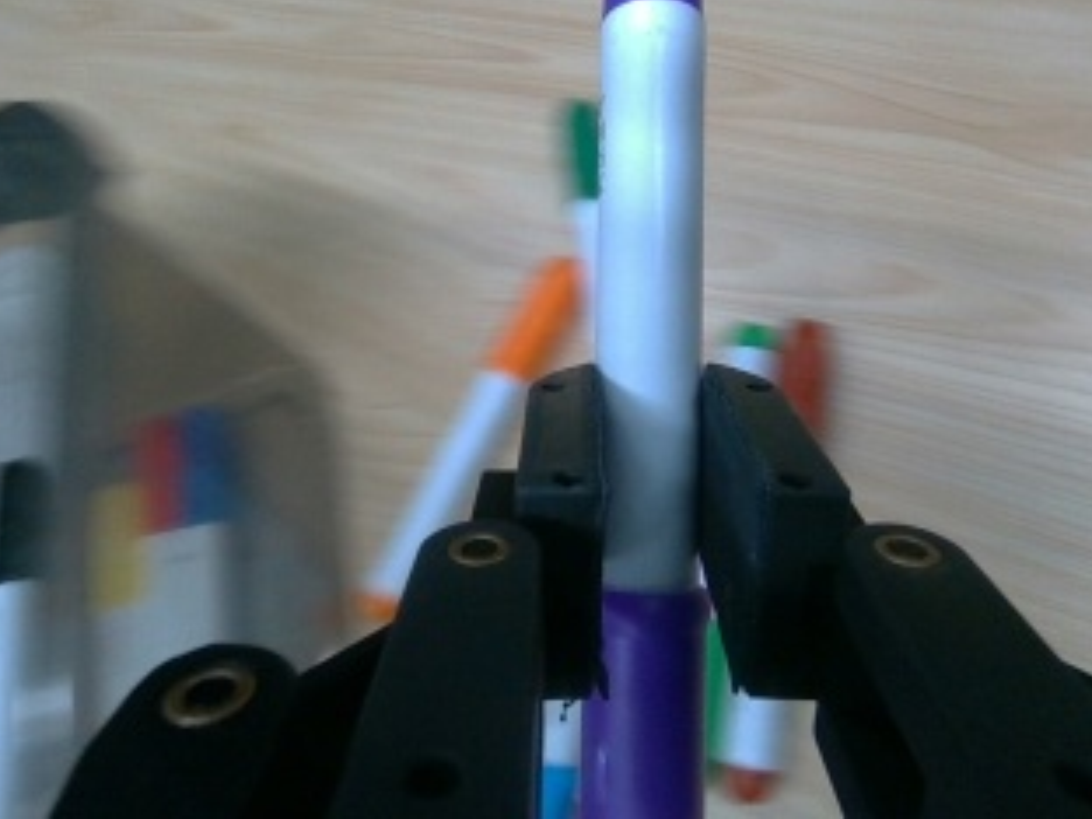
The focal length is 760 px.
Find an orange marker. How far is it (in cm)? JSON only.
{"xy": [519, 355], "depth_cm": 25.3}
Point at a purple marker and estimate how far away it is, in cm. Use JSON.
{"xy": [642, 722], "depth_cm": 9.1}
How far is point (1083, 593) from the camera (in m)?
0.198
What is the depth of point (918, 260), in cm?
23.7
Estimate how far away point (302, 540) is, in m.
0.272
